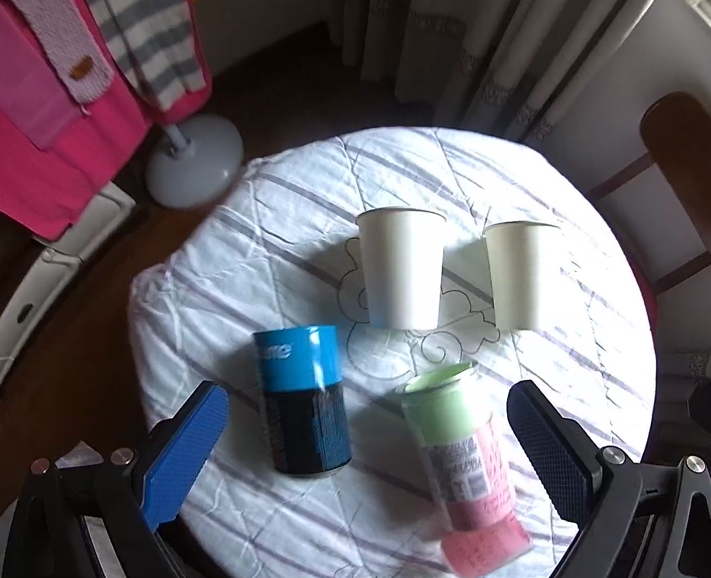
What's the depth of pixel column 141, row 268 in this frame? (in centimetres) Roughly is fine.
It's 101 centimetres away.
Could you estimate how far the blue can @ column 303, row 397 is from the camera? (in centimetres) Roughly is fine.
The camera is 22 centimetres from the blue can @ column 303, row 397.
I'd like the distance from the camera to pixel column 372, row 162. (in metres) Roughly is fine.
Around 0.32 metres.
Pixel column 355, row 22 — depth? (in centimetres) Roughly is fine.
Around 87 centimetres.
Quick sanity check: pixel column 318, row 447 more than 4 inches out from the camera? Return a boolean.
True
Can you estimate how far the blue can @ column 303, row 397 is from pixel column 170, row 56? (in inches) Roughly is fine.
Around 33 inches.
